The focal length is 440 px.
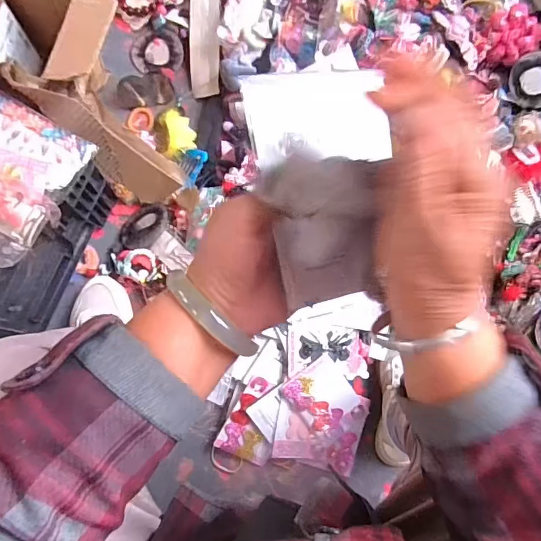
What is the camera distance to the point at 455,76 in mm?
749

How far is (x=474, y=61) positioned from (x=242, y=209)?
72.0cm

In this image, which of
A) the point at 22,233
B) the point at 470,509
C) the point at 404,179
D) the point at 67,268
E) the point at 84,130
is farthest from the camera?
the point at 67,268

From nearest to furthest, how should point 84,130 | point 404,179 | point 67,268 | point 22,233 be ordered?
1. point 404,179
2. point 22,233
3. point 84,130
4. point 67,268

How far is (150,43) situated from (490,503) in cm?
94.8

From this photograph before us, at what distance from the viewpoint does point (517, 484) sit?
0.725 ft

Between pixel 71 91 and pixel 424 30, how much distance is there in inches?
21.89

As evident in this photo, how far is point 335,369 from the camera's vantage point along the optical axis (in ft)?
2.397

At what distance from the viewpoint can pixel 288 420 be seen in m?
0.725

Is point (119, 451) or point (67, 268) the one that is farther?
point (67, 268)

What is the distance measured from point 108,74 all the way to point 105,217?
0.885 feet

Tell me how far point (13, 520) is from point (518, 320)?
2.664 feet

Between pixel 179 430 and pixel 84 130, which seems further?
pixel 84 130

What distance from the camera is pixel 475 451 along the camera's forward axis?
0.741 ft

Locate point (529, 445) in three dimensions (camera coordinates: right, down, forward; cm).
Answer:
(14.3, 9.7, 21.8)

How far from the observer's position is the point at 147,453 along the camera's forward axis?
0.866 feet

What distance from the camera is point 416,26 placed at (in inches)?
29.64

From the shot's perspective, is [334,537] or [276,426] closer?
[334,537]

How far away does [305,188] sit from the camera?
234 millimetres

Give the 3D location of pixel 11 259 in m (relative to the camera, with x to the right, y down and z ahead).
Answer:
(-0.311, -0.007, 0.588)

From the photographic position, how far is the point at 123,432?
252mm

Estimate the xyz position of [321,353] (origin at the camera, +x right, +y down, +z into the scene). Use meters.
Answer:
(0.088, 0.143, 0.729)

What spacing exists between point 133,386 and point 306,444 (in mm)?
546
